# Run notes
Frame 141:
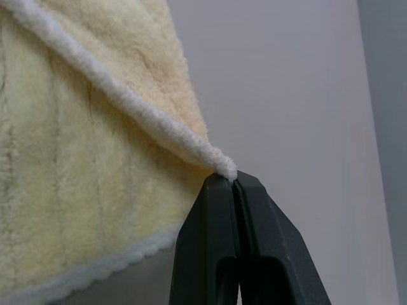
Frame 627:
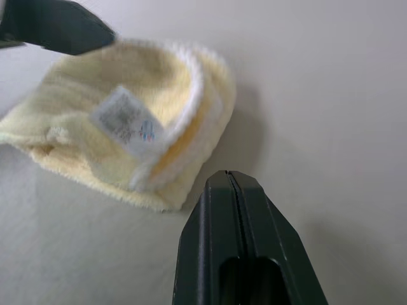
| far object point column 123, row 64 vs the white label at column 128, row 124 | point column 123, row 64 |
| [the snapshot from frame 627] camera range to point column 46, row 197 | 18cm |
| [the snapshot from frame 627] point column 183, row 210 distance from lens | 13cm |
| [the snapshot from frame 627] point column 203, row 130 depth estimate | 14cm |
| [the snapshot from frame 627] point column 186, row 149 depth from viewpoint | 13cm |
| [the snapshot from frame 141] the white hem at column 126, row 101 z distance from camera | 8cm |
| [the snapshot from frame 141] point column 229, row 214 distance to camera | 7cm |
